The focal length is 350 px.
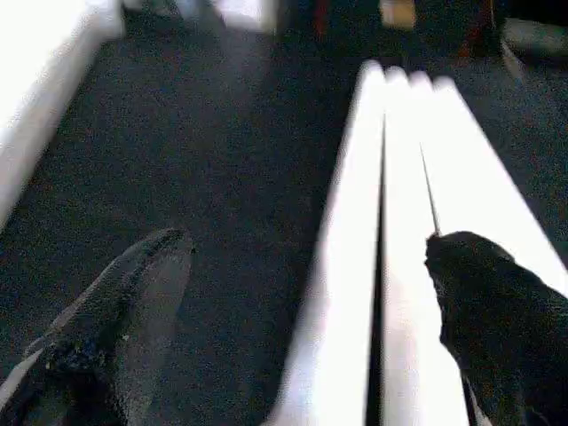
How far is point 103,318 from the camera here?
6.2 centimetres

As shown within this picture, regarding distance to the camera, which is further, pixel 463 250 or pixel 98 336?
pixel 463 250

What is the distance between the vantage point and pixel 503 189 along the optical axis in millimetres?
307

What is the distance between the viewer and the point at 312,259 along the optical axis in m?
0.29

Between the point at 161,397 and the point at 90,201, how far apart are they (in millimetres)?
173

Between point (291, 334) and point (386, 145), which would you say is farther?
point (386, 145)

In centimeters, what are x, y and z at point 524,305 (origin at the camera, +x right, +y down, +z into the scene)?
(4.5, 1.7, 6.6)

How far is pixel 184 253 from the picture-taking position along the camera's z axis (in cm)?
9.4

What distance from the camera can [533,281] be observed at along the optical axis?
0.231ft

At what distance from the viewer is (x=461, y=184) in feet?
1.01

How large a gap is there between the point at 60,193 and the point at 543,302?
13.06 inches

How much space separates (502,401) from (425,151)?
0.989 ft

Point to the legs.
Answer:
(399,213)

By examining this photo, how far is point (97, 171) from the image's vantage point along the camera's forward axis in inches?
12.54

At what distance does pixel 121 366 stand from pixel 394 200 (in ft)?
0.86

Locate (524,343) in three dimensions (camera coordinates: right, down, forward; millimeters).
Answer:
(44, 24, 65)

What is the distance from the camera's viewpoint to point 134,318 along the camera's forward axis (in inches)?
2.68

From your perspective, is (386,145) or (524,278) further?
(386,145)
